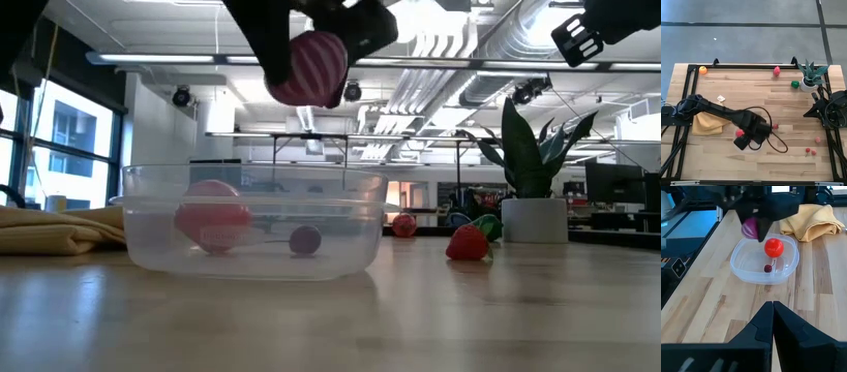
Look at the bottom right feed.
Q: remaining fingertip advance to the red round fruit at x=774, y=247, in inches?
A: 14.3 inches
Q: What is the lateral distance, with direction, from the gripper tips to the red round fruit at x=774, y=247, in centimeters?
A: 3.4 centimeters right
